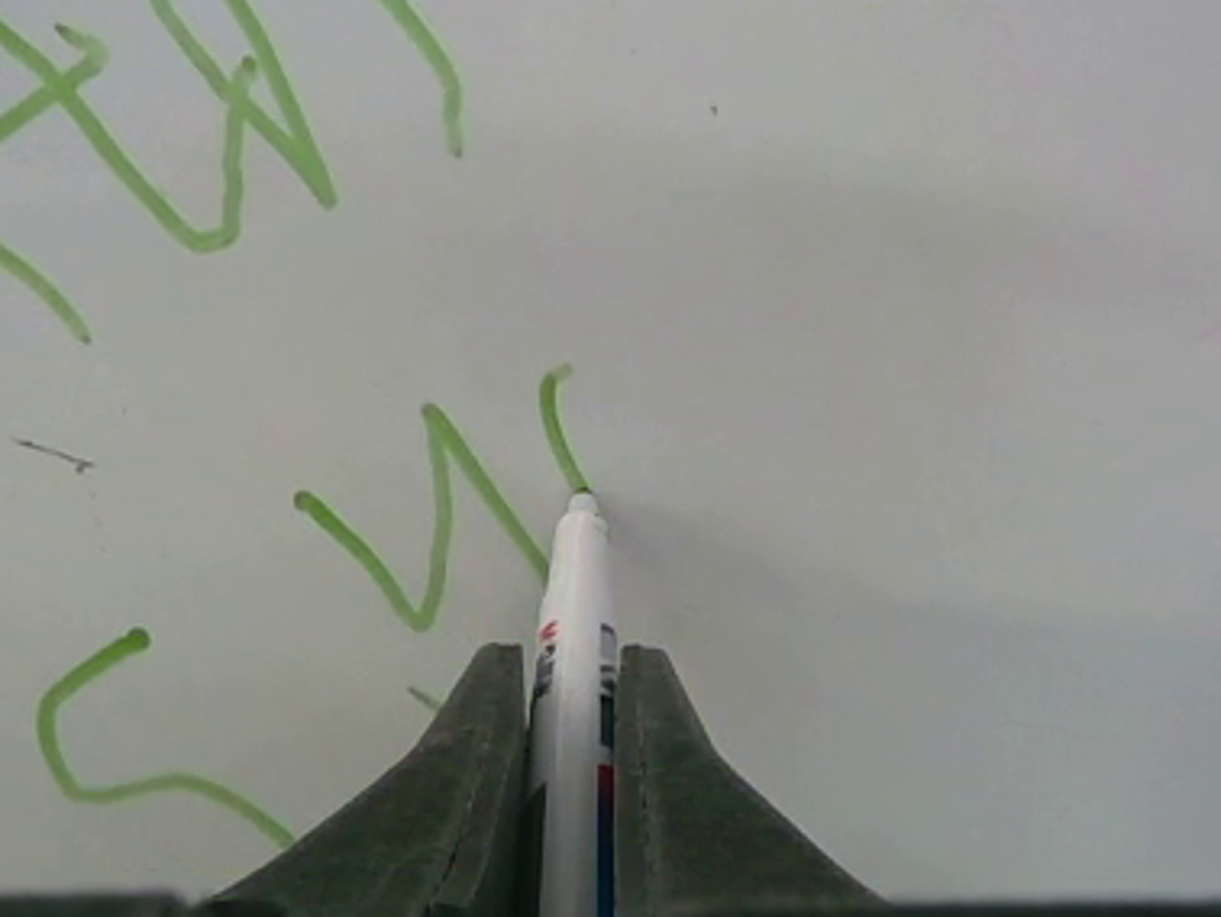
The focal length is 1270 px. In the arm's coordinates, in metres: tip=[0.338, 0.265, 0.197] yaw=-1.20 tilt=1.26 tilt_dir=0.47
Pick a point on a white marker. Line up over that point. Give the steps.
White marker: at (579, 650)
Going straight down, the gripper lands at: (584, 682)
Gap right in the picture ≈ 0.002 m
Gap up in the picture ≈ 0.002 m
Picture right, in the arm's axes = (cos(yaw), sin(yaw)) = (cos(-1.20), sin(-1.20)) = (0.362, -0.932)
Picture up, in the arm's axes = (-sin(yaw), cos(yaw)) = (0.932, 0.362)
Move = gap right × picture right + gap up × picture up = 0.002 × (0.362, -0.932) + 0.002 × (0.932, 0.362) = (0.003, -0.001) m
Goal = tip + move = (0.338, 0.265) + (0.003, -0.001) = (0.341, 0.264) m
Length of the move = √(0.003² + (-0.001)²) = 0.003 m
Lined up to begin with (within 0.02 m)? 0.003 < 0.02, so yes
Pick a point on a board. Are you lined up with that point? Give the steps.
Board: at (1048, 198)
Going straight down, the gripper lands at: (584, 682)
Gap right in the picture ≈ 0.061 m
Gap up in the picture ≈ 0.071 m
Picture right, in the arm's axes = (cos(yaw), sin(yaw)) = (cos(-1.20), sin(-1.20)) = (0.362, -0.932)
Picture up, in the arm's axes = (-sin(yaw), cos(yaw)) = (0.932, 0.362)
Move = gap right × picture right + gap up × picture up = 0.061 × (0.362, -0.932) + 0.071 × (0.932, 0.362) = (0.088, -0.031) m
Goal = tip + move = (0.338, 0.265) + (0.088, -0.031) = (0.426, 0.234) m
Length of the move = √(0.088² + (-0.031)²) = 0.093 m
Lined up (within 0.02 m)? 0.093 ≥ 0.02, so no
